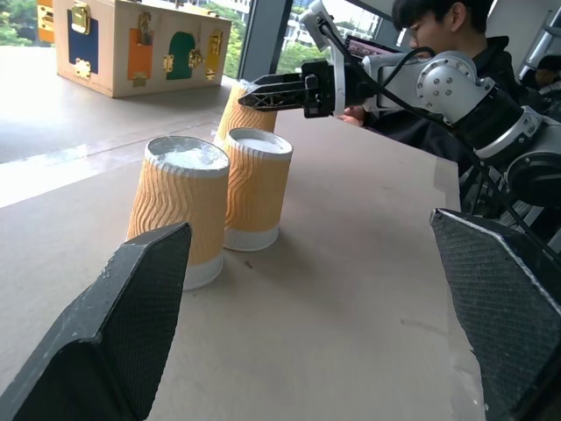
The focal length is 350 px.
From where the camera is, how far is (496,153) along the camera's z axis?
35.3 centimetres

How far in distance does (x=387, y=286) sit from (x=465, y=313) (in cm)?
22.6

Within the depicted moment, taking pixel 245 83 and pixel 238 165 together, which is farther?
pixel 245 83

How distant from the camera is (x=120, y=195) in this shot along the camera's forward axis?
12.26 inches

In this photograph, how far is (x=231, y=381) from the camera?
0.608 feet

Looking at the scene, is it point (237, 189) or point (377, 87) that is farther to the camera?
point (377, 87)

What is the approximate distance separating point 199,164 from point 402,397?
0.614 ft

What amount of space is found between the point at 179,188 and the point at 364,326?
16.0 cm

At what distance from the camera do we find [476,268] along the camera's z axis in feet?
0.249

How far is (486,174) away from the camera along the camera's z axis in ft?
1.264

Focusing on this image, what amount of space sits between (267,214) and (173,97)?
39.3cm

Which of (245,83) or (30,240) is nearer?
(30,240)

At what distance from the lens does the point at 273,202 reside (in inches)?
11.37

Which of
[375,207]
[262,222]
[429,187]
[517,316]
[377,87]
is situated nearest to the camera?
[517,316]

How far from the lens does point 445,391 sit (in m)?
0.216

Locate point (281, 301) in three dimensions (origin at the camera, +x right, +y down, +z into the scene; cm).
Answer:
(0.1, 6.4, 24.9)

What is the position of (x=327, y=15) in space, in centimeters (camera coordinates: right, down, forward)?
(4.1, -17.6, 30.4)

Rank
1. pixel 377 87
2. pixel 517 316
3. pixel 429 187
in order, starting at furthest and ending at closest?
pixel 429 187 > pixel 377 87 > pixel 517 316

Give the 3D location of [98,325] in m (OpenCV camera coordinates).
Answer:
(-0.030, 0.019, 0.057)

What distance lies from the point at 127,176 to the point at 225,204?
0.509 ft

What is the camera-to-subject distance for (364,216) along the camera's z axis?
1.305 feet

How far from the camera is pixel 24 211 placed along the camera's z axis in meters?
0.258

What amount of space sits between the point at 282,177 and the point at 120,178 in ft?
0.543
